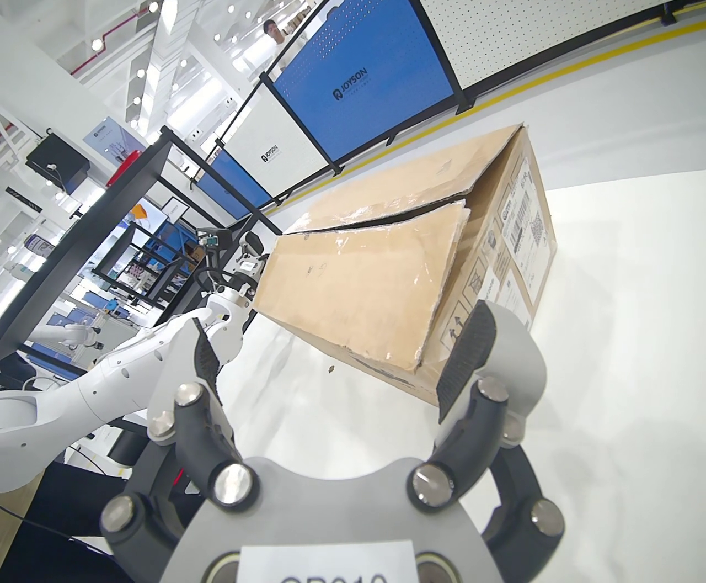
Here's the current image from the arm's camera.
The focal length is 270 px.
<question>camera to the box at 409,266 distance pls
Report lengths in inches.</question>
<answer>7.8in.</answer>
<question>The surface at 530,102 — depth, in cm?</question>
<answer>147.8cm.</answer>
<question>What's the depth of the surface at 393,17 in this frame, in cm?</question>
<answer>163.9cm.</answer>
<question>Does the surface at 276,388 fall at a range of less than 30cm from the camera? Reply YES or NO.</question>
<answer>NO.</answer>
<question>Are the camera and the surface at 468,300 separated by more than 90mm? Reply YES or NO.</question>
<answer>YES.</answer>
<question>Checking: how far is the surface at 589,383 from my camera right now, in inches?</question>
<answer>9.0in.</answer>
